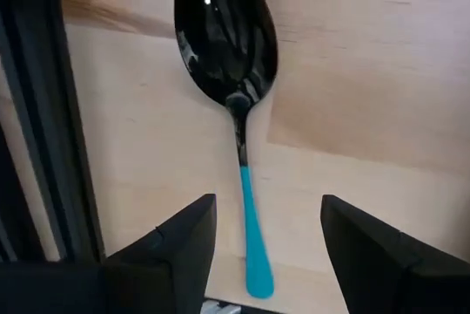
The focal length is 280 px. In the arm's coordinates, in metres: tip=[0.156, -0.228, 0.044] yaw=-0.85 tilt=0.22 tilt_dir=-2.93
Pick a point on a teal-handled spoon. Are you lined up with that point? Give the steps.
Teal-handled spoon: at (240, 131)
Going straight down, the gripper lands at: (275, 146)
Gap right in the image: about -0.018 m
Gap up in the image: about 0.010 m
Image right, in the arm's axes = (cos(yaw), sin(yaw)) = (cos(-0.85), sin(-0.85)) = (0.660, -0.751)
Image up, in the arm's axes = (-sin(yaw), cos(yaw)) = (0.751, 0.660)
Move = gap right * image right + gap up * image up = -0.018 * (0.660, -0.751) + 0.010 * (0.751, 0.660) = (-0.004, 0.020) m
Goal = tip + move = (0.156, -0.228) + (-0.004, 0.020) = (0.152, -0.208) m
Length of the move = sqrt((-0.004)^2 + 0.020^2) = 0.02040 m
Lined up (within 0.02 m)? 0.02040 >= 0.02, so no
